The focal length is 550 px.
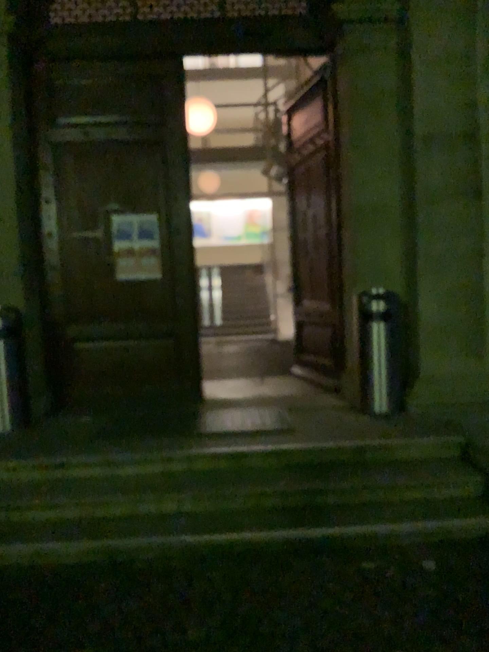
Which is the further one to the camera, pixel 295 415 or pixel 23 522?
pixel 295 415

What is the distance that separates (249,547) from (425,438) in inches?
64.0

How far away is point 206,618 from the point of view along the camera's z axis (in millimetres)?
2594

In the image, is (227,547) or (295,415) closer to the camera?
(227,547)

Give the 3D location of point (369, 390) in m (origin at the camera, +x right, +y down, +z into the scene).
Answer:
(1.05, 0.59, 4.63)

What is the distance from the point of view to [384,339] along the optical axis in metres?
4.70

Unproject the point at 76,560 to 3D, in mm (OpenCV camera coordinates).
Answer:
(-944, 1365, 3129)

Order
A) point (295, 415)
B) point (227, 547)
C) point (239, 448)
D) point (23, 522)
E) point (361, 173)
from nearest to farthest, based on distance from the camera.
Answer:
1. point (227, 547)
2. point (23, 522)
3. point (239, 448)
4. point (295, 415)
5. point (361, 173)

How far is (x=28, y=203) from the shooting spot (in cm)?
500

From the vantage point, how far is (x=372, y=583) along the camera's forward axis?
9.28 ft

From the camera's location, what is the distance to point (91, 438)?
4.24 metres

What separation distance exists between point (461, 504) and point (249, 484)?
4.39ft

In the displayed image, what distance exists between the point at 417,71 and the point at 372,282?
179 centimetres

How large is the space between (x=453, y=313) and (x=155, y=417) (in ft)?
8.71

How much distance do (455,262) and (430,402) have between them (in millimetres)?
1203

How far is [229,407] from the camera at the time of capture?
15.9 feet

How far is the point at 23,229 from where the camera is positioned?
4910mm

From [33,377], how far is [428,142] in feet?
12.7

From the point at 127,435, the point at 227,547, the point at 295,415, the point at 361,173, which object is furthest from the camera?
the point at 361,173

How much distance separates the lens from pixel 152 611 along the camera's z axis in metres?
2.67

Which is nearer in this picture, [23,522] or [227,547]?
[227,547]

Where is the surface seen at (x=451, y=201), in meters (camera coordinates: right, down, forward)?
(1.73, -0.98, 4.62)

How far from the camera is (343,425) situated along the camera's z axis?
4355 millimetres
